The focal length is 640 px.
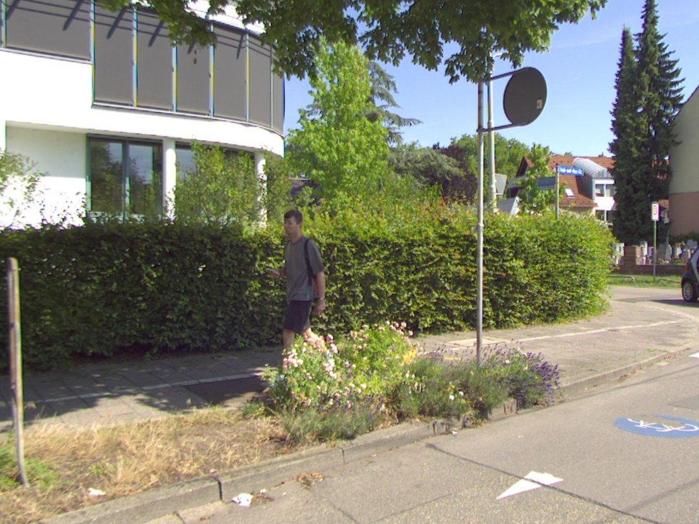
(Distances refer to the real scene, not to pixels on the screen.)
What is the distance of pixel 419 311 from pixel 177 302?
13.3ft

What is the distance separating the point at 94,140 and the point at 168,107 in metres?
2.38

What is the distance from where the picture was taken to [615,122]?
1881 inches

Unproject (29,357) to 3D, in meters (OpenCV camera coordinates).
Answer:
(-3.59, 1.04, 7.39)

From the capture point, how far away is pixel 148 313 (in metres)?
8.00

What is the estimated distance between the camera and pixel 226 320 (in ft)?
28.1

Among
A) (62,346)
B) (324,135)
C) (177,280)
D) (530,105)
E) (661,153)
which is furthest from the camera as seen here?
(661,153)

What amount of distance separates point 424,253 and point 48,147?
1006 cm

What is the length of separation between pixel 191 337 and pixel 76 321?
4.50 ft

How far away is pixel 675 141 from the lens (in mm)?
44490

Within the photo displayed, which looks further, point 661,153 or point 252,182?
point 661,153

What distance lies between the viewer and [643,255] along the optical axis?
3102 cm

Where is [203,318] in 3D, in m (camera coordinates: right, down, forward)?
(-1.89, 0.71, 8.42)

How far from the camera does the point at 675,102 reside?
45.2m

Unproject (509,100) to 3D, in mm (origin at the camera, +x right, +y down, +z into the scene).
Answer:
(1747, -1689, 6899)

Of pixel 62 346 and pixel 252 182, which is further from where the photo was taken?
pixel 252 182

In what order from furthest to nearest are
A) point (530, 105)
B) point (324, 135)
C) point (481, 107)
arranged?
point (324, 135) > point (481, 107) > point (530, 105)

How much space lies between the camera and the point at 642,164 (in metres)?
44.6

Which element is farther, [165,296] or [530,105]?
[165,296]

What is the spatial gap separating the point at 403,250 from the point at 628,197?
41418 millimetres

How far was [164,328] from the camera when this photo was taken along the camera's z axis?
26.4ft

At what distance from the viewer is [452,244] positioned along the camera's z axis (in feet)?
34.6

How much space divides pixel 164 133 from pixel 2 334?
9830 millimetres
